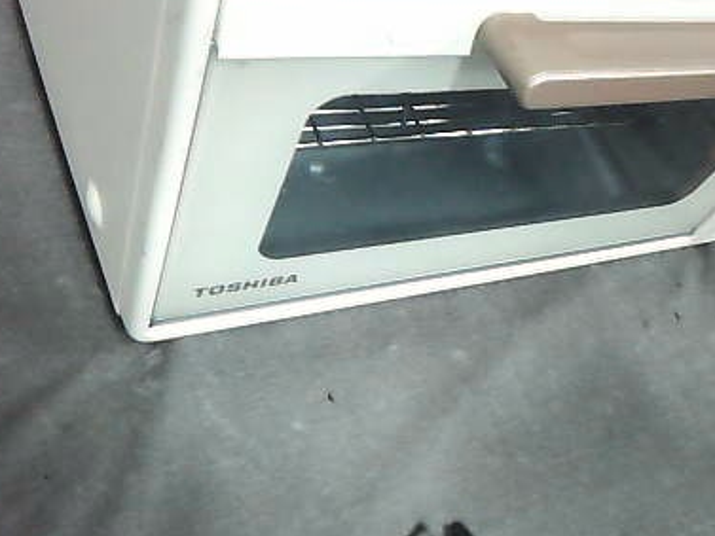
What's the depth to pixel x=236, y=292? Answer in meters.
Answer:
0.34 m
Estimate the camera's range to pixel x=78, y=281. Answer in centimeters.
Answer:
37 cm
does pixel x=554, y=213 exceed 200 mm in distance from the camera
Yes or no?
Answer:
Yes
